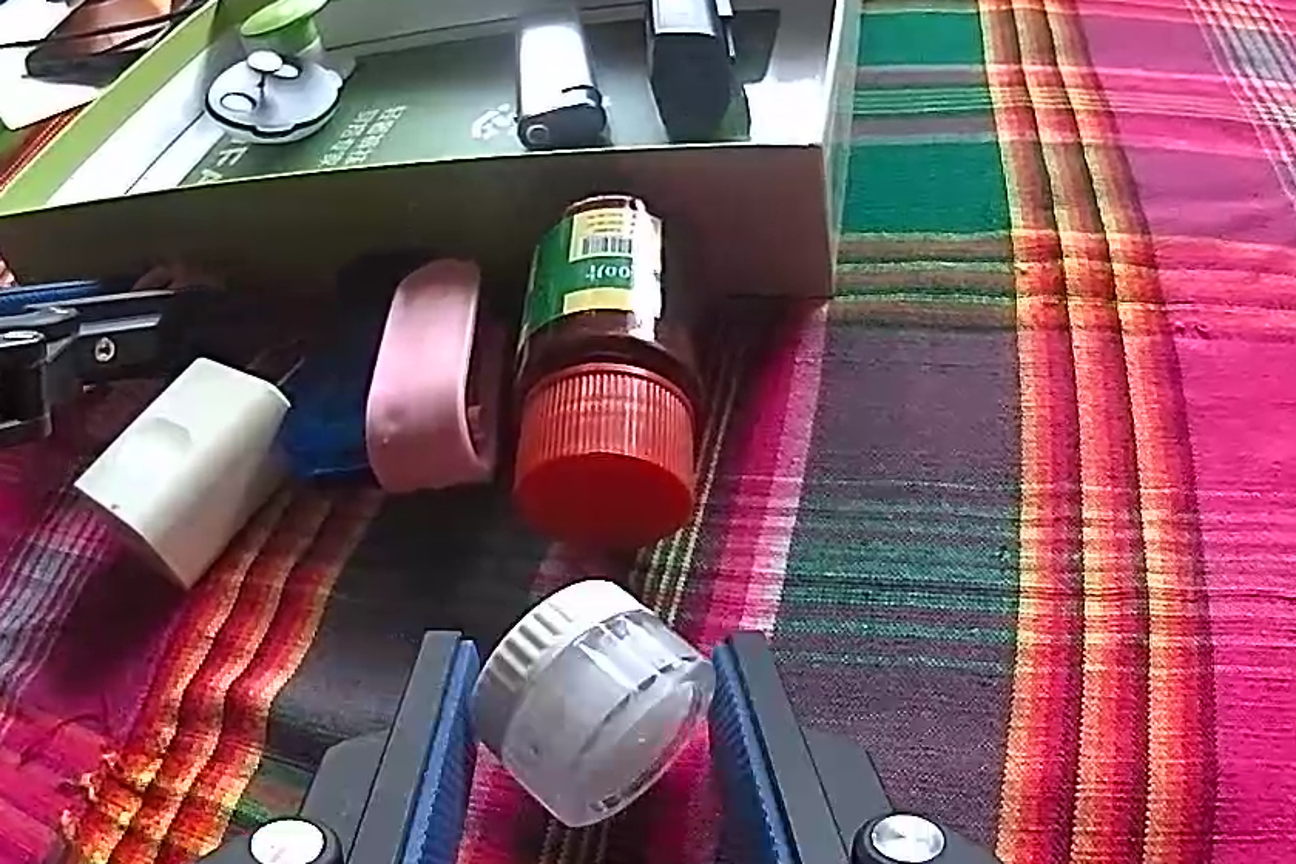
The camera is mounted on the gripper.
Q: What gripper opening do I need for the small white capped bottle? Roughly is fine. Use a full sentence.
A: The small white capped bottle measures 1in across.
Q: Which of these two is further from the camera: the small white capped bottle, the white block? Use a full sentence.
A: Between the white block and the small white capped bottle, the one that lies farther from the camera is the white block.
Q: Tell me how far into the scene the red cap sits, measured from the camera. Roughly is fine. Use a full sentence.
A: Relative to the camera, the red cap sits at a depth of 6in.
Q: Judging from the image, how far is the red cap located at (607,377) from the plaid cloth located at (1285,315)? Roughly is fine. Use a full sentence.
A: Taking depth into account, the red cap and the plaid cloth are 5in apart.
